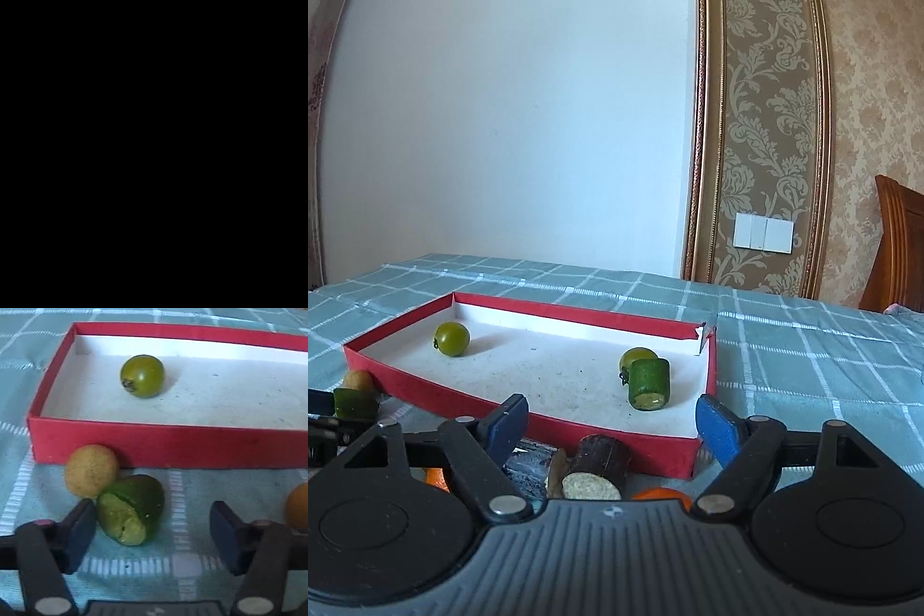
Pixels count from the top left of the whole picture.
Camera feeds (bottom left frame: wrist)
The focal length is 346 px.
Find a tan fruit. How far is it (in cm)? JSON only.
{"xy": [90, 470], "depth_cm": 17.2}
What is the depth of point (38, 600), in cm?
6.2
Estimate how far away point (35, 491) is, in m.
0.183
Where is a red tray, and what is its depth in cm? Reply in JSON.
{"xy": [191, 439], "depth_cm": 19.3}
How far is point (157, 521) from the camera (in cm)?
15.8
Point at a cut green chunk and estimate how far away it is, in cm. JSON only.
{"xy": [131, 515], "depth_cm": 14.8}
